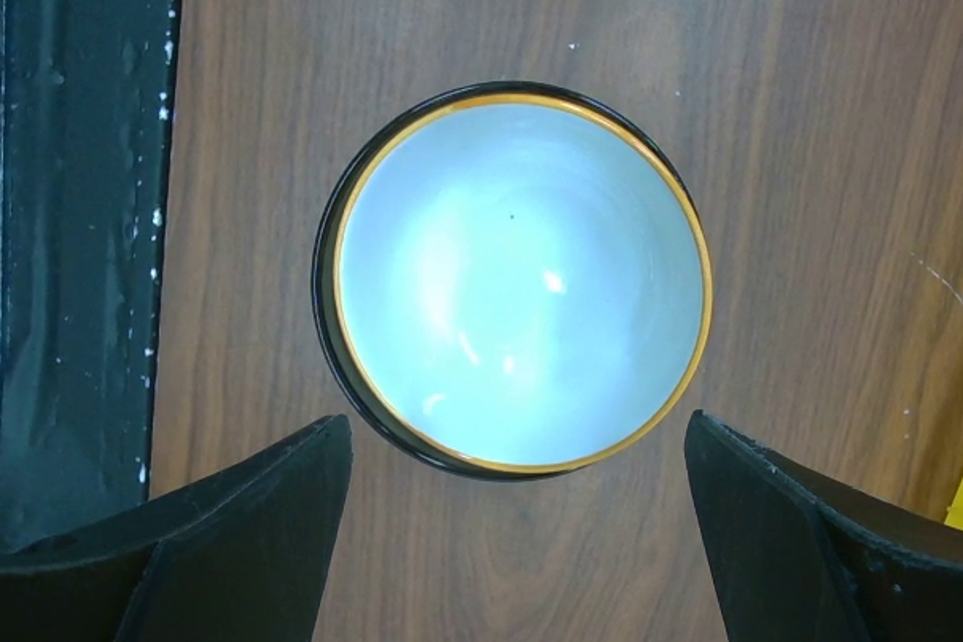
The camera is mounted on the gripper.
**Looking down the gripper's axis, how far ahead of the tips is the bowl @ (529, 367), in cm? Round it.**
4

